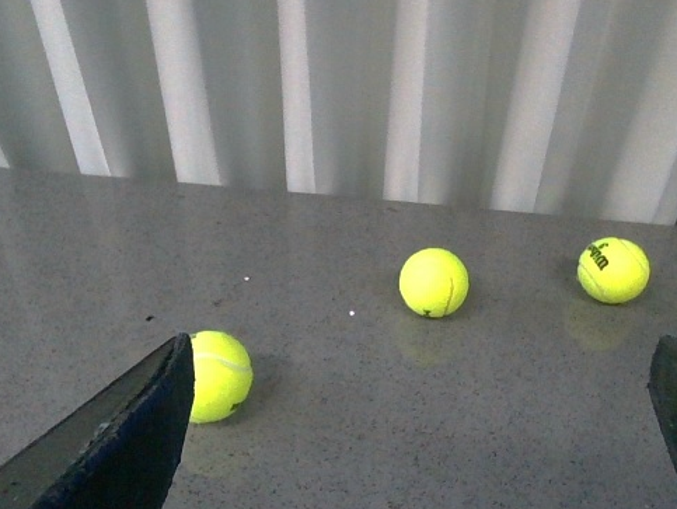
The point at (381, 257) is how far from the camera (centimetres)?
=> 64.4 cm
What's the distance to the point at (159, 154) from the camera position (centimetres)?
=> 80.2 cm
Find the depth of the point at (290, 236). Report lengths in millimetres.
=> 681 mm
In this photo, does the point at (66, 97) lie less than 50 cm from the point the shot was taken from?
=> no
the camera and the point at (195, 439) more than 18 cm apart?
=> yes
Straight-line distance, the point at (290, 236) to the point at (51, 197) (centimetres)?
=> 33.5 cm
